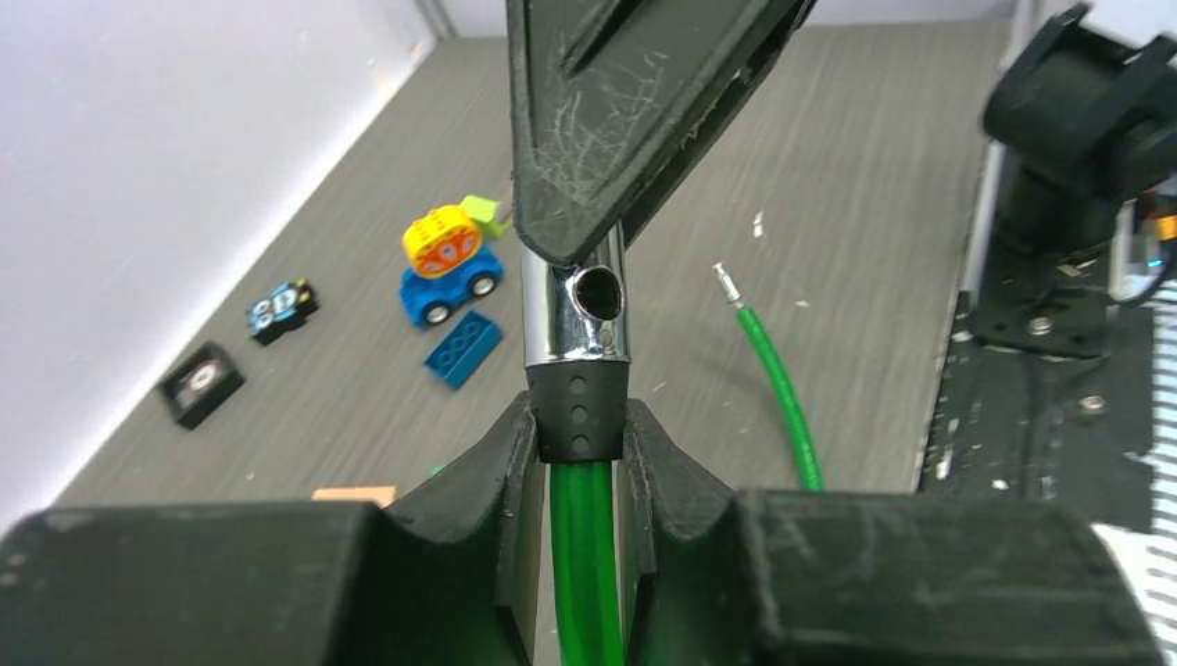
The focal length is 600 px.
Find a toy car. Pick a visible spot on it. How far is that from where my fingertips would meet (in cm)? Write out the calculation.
Where the fingertips would meet: at (575, 409), depth ~ 14.9 cm
Toy car: at (279, 312), depth ~ 60.0 cm
Ahead = object depth - fingertip depth = 60.0 - 14.9 = 45.1 cm
Right of the fingertips ~ -30.7 cm
Down from the fingertips ~ -4.1 cm
Distance = sqrt(ahead**2 + right**2 + down**2) = sqrt(45.1**2 + (-30.7)**2 + (-4.1)**2) = 54.7 cm
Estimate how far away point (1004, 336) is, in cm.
37.8
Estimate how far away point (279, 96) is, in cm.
71.7
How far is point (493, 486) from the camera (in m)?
0.086
